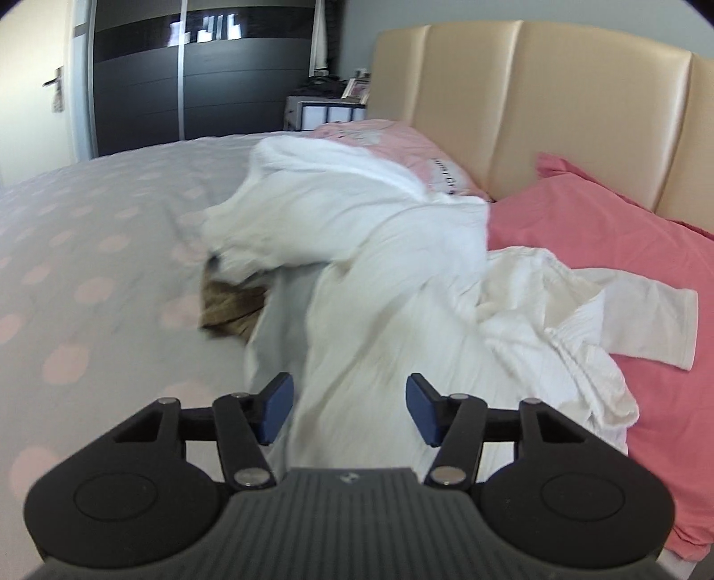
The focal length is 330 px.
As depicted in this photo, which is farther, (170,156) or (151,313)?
(170,156)

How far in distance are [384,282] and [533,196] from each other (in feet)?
1.265

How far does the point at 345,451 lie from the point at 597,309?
278 mm

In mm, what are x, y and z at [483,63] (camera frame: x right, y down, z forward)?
(293, -542, 585)

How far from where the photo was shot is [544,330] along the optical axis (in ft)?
0.881

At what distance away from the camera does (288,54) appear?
1.597m

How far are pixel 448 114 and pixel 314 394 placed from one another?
83.8 centimetres

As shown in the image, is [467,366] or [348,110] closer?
[467,366]

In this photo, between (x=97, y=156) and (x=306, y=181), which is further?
(x=97, y=156)

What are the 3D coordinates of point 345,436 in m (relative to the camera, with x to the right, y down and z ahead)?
(-0.007, 0.084, 0.192)

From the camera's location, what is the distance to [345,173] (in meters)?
0.320

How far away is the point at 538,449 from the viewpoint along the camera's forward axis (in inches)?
2.34

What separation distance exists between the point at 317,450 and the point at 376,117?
133.1 cm

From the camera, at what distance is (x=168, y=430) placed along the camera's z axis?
0.068 metres

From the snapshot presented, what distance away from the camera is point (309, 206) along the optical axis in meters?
0.277

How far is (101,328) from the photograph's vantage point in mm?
342

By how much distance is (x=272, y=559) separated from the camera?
1.39 inches

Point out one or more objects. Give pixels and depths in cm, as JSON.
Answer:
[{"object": "beige headboard", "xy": [535, 98], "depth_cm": 47.7}, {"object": "big white garment", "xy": [357, 249], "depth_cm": 26.2}, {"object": "pale pink pillow", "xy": [393, 138], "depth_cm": 89.1}, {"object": "coral pillow", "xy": [625, 249], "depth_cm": 29.9}]
